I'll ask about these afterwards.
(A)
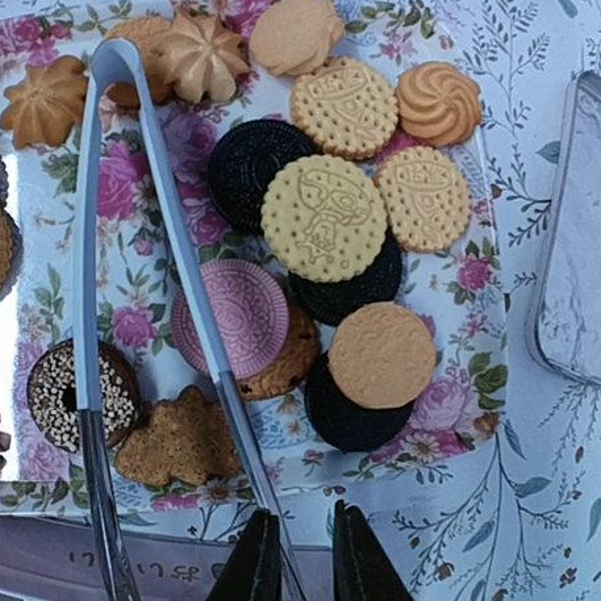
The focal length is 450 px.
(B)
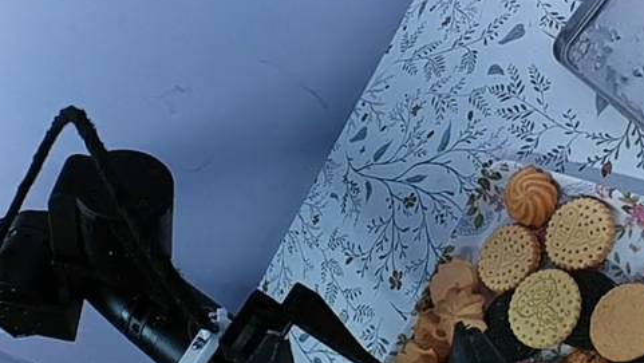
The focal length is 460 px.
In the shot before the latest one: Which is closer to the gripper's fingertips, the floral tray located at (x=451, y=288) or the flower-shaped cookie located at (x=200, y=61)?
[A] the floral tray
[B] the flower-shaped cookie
[A]

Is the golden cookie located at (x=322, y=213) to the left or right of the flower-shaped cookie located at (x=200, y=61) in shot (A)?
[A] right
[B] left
[A]

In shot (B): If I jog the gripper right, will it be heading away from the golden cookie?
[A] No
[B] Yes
[A]

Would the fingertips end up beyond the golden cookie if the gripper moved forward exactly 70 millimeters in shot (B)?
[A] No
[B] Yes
[A]

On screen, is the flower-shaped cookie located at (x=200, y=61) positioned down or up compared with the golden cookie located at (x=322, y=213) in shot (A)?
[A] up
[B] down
[A]

